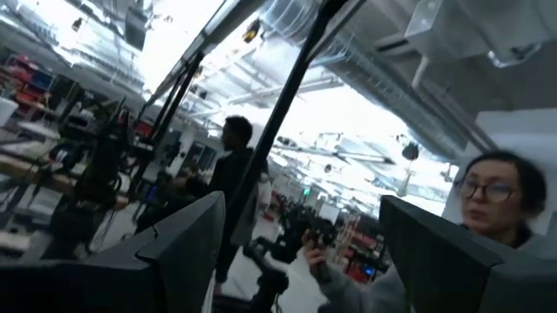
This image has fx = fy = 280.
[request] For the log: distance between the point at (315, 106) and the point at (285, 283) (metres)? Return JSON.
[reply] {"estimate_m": 3.42}
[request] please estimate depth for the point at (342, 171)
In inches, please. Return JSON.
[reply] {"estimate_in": 175}
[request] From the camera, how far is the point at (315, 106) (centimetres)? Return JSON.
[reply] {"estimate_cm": 410}
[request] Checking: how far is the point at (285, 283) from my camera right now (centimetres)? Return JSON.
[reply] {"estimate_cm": 92}
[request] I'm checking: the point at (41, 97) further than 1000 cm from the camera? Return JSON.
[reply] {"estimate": false}
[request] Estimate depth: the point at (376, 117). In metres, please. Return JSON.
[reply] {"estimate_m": 3.64}
